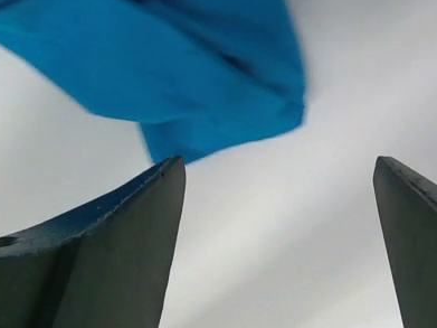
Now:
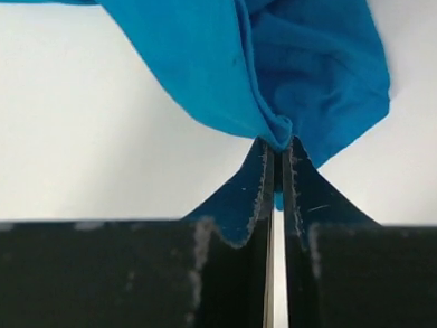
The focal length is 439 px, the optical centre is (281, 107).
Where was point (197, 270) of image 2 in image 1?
on the gripper
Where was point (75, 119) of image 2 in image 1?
out of view
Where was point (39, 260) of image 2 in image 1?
on the gripper
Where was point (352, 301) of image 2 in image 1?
on the gripper
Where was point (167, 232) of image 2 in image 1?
on the gripper
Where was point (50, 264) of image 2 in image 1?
on the gripper
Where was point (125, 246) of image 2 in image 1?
on the gripper
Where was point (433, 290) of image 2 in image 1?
on the gripper
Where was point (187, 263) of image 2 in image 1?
on the gripper
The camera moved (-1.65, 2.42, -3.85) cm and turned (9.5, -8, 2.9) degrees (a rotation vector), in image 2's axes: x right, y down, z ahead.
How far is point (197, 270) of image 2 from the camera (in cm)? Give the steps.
In image 1: it moves with the camera, so can't triangulate
Estimated depth ≈ 3.7 cm
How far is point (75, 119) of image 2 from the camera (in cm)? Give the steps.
In image 1: out of view, so can't triangulate
Estimated depth ≈ 27.8 cm
